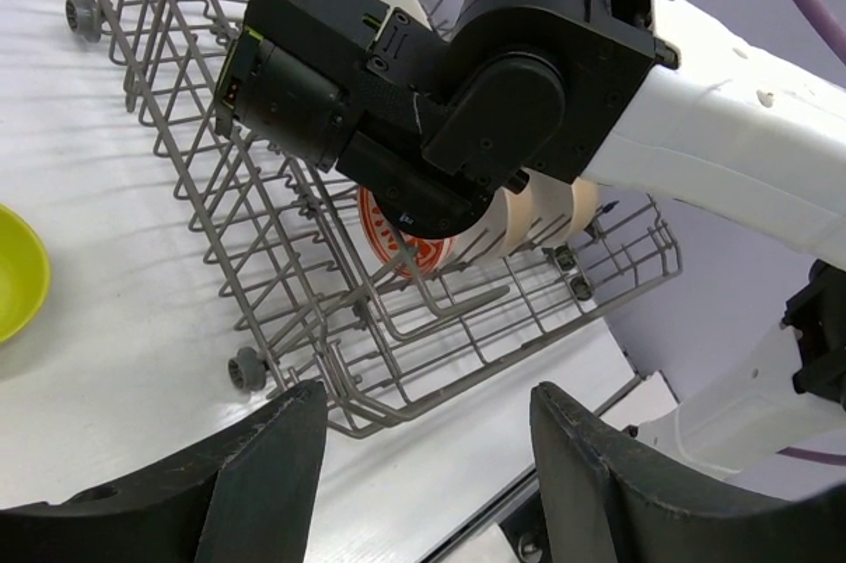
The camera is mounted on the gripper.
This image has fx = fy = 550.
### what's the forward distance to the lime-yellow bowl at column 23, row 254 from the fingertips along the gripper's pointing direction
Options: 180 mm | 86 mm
180 mm

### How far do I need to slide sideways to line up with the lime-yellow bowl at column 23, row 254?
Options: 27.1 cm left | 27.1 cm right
27.1 cm left

